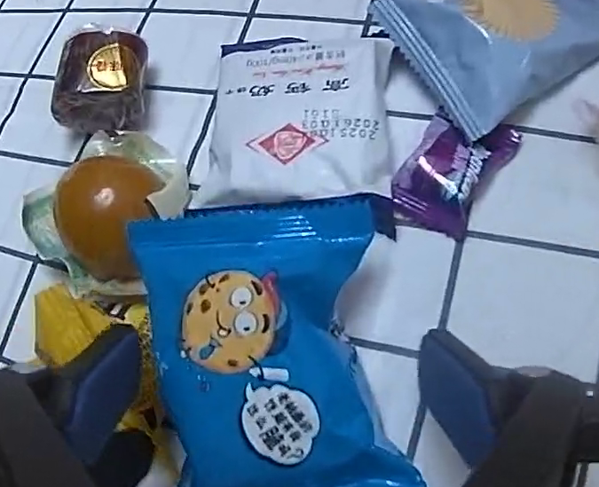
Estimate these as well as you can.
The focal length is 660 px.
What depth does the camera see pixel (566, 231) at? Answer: approximately 187 mm
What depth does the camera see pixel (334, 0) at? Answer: approximately 244 mm
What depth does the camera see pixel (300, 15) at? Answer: approximately 244 mm
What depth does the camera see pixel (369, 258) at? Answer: approximately 199 mm
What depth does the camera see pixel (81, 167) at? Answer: approximately 200 mm
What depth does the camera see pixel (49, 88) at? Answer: approximately 262 mm
